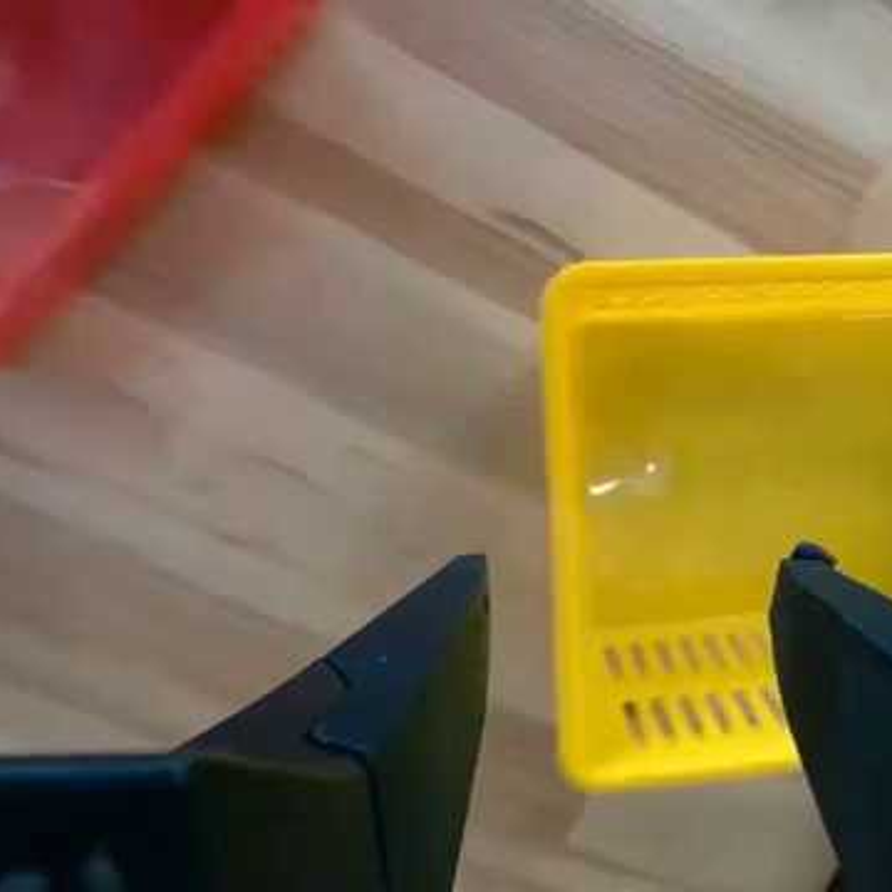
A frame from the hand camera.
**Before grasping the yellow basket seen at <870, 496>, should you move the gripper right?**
Yes

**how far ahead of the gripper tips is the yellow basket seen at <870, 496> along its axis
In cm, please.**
12

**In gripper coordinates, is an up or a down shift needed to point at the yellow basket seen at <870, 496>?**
down

